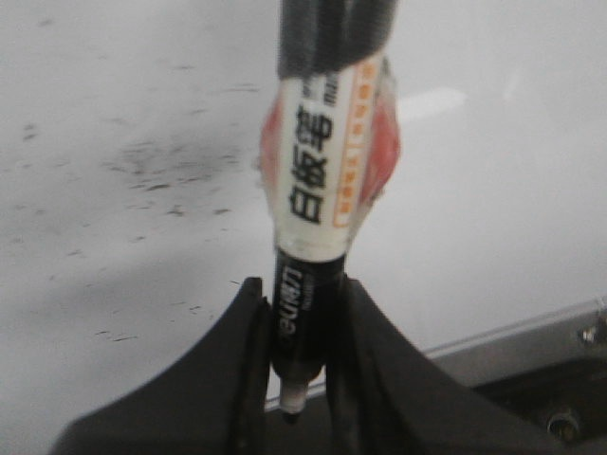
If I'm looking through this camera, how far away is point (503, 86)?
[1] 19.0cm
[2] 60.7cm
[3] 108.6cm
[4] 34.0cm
1

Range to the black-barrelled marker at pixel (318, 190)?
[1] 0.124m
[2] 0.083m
2

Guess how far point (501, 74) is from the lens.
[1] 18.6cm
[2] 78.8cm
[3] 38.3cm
1

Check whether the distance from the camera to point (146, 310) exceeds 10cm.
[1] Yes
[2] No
1

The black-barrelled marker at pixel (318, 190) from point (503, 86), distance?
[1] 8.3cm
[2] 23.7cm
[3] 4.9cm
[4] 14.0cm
4

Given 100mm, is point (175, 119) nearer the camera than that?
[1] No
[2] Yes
1

